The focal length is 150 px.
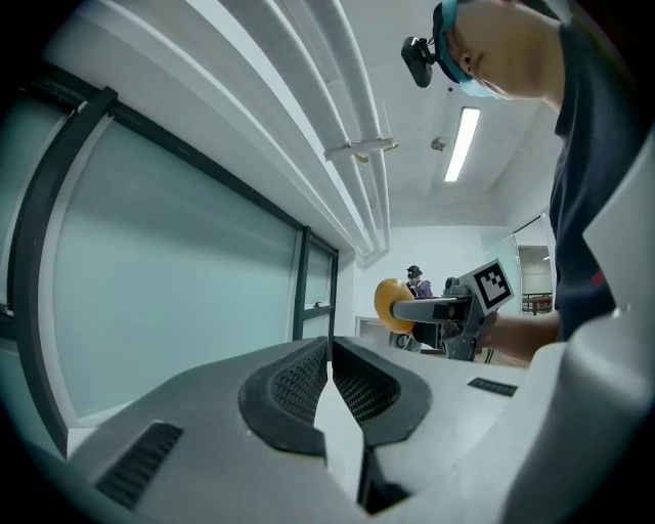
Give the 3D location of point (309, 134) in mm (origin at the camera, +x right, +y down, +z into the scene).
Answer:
(-123, -789, 799)

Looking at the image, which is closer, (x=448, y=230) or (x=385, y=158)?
(x=385, y=158)

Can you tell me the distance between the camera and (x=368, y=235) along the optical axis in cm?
251.2

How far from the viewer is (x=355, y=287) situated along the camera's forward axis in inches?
92.60

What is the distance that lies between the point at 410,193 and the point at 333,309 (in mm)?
3066

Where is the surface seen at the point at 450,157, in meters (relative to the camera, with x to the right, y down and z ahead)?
(1.606, -1.378, 1.493)

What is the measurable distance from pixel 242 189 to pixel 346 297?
1888 mm

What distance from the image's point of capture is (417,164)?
2.310 m

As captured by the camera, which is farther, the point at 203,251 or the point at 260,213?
the point at 260,213

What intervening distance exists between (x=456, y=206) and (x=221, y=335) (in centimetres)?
427.0

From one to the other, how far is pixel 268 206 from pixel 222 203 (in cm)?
37.0

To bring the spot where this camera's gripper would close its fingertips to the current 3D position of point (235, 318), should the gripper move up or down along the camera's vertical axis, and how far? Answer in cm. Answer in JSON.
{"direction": "down", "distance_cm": 32.6}

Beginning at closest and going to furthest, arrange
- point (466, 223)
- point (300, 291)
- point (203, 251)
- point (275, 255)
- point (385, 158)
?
point (203, 251) < point (275, 255) < point (300, 291) < point (385, 158) < point (466, 223)

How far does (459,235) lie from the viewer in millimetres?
2588

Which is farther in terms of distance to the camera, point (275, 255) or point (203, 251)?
point (275, 255)

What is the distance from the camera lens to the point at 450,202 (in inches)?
108.87

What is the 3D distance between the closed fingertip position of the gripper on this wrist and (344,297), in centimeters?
221.6

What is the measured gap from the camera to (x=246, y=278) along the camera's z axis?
3.233 ft

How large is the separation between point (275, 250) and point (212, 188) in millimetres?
671

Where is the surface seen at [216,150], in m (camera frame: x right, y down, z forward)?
(-0.587, -0.574, 0.593)

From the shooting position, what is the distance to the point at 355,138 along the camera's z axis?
6.513 feet

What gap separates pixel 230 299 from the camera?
86.4 cm

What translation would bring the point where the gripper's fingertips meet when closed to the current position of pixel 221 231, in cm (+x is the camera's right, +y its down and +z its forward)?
(-65.9, -23.0, 70.5)

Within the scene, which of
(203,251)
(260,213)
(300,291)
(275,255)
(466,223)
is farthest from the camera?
(466,223)

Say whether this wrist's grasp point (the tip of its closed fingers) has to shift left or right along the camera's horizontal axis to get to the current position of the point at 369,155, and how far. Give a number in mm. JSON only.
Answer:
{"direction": "right", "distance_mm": 258}

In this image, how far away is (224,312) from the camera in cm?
81.8

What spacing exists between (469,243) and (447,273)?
0.812m
